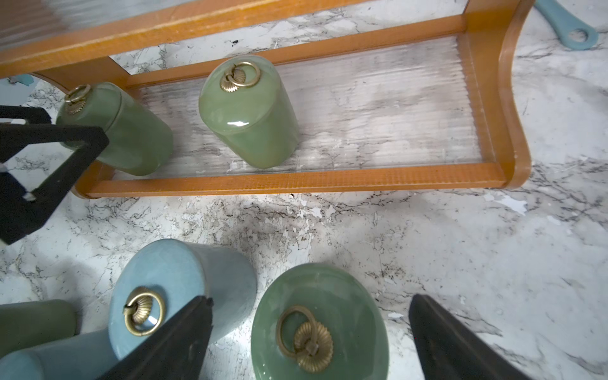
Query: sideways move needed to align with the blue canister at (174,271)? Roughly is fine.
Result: 9 cm left
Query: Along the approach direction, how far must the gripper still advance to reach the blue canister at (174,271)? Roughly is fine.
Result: 4 cm
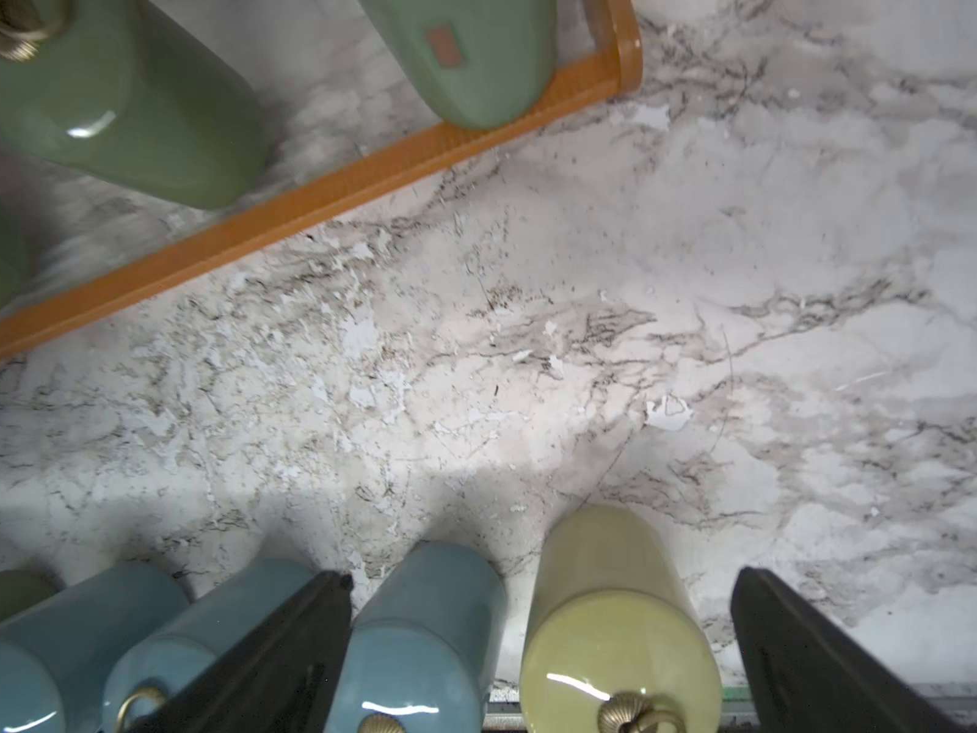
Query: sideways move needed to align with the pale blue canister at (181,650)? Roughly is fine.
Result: 16 cm left
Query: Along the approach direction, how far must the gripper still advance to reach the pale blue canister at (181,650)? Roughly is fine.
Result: 5 cm
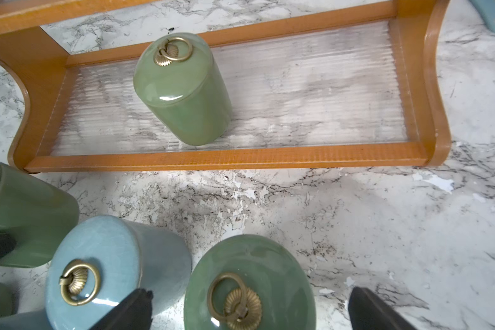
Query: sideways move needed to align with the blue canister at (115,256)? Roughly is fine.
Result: 9 cm left
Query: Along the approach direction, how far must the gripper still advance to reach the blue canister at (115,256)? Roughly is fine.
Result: 4 cm
